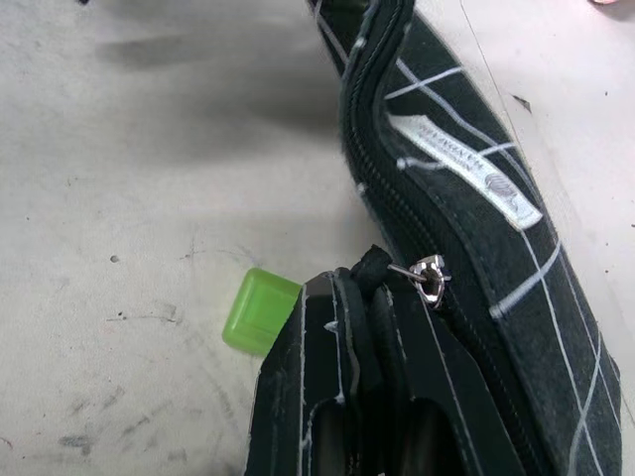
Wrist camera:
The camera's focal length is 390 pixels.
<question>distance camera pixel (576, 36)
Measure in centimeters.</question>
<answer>~26.4 centimeters</answer>
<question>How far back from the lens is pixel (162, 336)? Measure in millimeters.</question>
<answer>~118 millimeters</answer>
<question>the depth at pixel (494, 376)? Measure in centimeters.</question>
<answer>~7.8 centimeters</answer>
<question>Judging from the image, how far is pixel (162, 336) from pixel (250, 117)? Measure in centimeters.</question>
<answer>~8.9 centimeters</answer>
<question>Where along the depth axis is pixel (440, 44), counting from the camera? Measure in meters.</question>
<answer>~0.129 meters</answer>
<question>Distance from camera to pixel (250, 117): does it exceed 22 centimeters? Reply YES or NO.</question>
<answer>NO</answer>
